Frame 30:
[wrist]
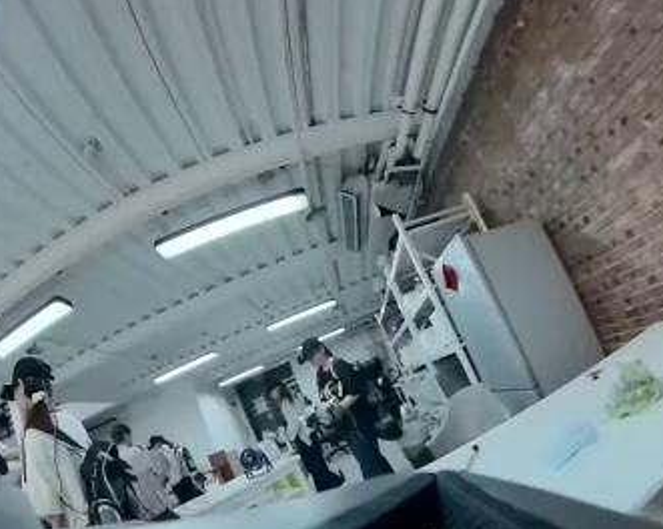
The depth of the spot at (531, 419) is 65cm.
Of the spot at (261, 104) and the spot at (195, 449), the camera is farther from the spot at (195, 449).
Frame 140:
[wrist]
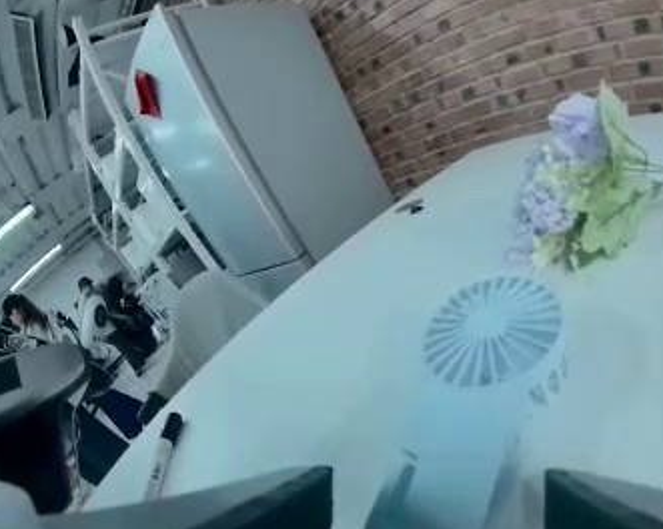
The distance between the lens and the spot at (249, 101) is 92cm.
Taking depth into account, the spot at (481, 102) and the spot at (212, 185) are 91cm apart.
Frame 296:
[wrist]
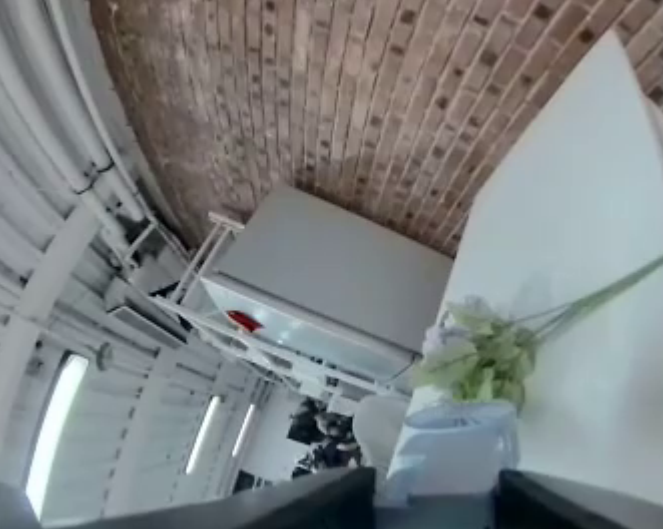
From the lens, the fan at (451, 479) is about 8cm away.
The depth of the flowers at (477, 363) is 25cm.
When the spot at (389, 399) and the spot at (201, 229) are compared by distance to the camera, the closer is the spot at (389, 399).
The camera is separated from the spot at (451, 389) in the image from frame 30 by 232cm.
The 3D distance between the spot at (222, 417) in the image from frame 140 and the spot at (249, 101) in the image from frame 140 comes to 91cm.
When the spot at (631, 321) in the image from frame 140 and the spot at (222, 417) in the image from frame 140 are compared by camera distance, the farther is the spot at (222, 417) in the image from frame 140.
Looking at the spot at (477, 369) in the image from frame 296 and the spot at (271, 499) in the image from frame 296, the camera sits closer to the spot at (271, 499) in the image from frame 296.
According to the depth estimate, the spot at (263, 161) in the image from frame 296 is 149cm from the camera.
